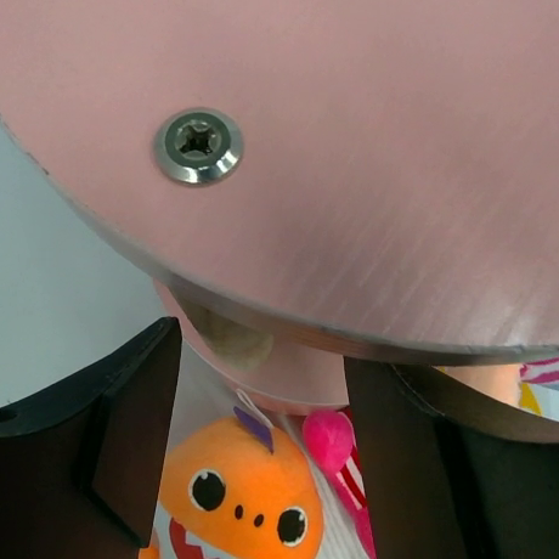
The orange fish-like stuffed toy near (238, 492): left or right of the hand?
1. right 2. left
2
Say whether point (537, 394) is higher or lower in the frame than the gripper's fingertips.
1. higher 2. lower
2
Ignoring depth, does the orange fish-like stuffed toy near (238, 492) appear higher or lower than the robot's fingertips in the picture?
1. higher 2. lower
2
